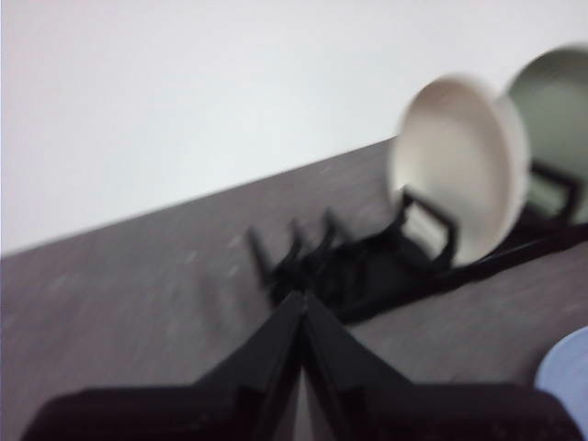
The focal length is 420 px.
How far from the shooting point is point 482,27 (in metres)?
0.80

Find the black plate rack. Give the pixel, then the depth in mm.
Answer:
[367,270], 477 mm

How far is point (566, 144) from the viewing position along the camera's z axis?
0.48 meters

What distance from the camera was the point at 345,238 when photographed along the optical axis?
1.469 ft

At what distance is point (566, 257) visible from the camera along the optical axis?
450 mm

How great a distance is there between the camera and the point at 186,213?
694mm

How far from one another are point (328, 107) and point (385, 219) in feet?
0.94

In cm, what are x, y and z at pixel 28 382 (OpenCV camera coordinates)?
(-27.7, 16.5, 42.6)

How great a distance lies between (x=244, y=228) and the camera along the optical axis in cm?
62.0

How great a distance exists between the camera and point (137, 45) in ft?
2.07

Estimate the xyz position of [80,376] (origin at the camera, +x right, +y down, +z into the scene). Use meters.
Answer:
(-0.221, 0.156, 0.421)

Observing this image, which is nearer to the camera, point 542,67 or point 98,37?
point 542,67

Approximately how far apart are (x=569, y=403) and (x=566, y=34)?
33.98 inches

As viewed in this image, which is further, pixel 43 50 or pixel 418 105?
pixel 43 50

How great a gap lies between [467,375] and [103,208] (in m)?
0.61

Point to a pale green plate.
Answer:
(551, 92)

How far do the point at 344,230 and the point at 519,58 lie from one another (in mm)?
672

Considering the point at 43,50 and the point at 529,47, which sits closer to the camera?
the point at 43,50

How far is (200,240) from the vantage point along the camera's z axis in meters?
0.61

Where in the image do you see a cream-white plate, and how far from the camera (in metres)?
[459, 165], 0.449 metres
